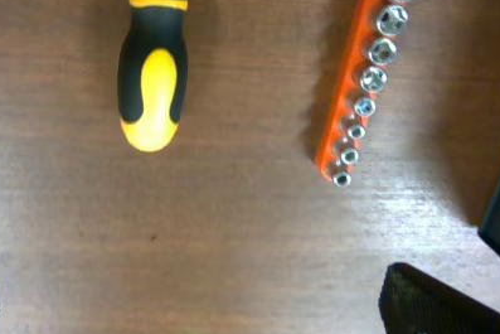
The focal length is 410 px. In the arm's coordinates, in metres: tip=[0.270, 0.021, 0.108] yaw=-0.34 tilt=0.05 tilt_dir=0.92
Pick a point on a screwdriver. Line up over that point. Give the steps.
Screwdriver: at (153, 67)
Spot straight below the gripper: (185, 114)
Error right in the picture: about -0.013 m
Error up in the picture: about 0.031 m
Picture right, in the arm's axes = (cos(yaw), sin(yaw)) = (cos(-0.34), sin(-0.34)) = (0.943, -0.333)
Picture up, in the arm's axes = (-sin(yaw), cos(yaw)) = (0.333, 0.943)
Move = error right * picture right + error up * picture up = -0.013 * (0.943, -0.333) + 0.031 * (0.333, 0.943) = (-0.002, 0.034) m
New position = tip + move = (0.270, 0.021) + (-0.002, 0.034) = (0.268, 0.055) m
Distance to move = sqrt((-0.002)^2 + 0.034^2) = 0.034 m
Lined up before the move (within 0.02 m)? 0.034 >= 0.02, so no
